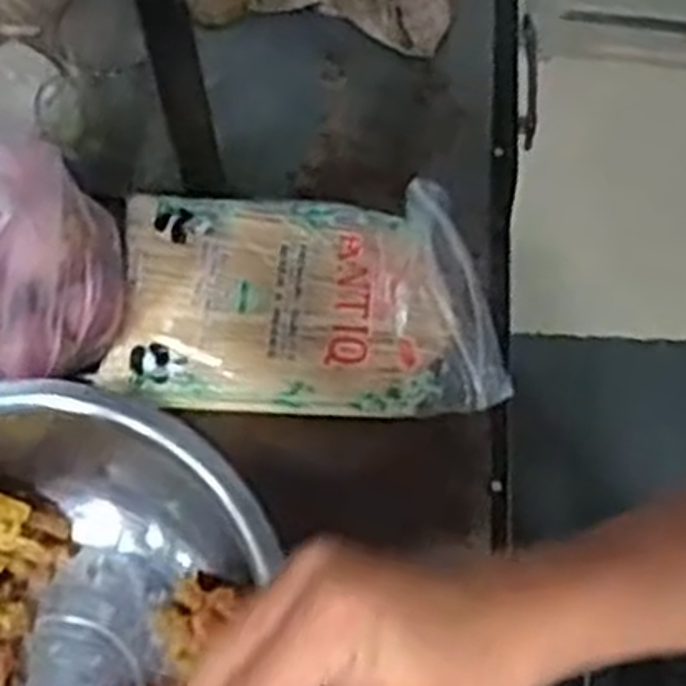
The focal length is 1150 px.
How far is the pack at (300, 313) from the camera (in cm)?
75.8
